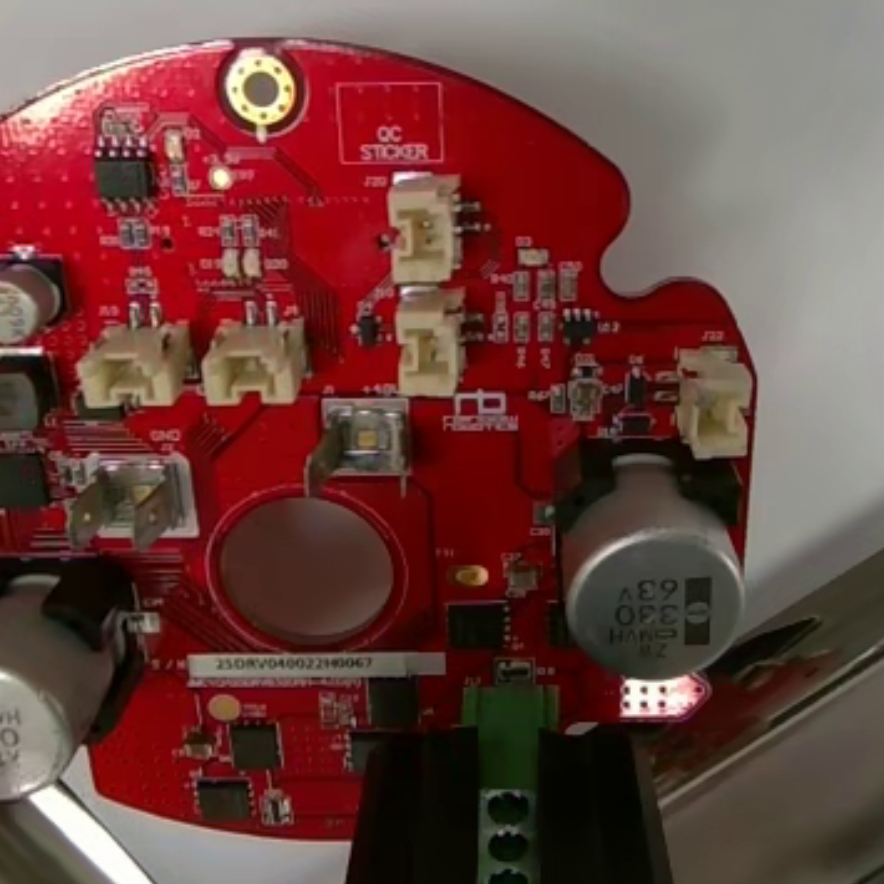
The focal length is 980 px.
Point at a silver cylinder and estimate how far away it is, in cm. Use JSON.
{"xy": [648, 578], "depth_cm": 9.0}
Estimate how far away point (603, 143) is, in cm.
11.4
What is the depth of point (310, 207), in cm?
9.2
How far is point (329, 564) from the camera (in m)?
0.103
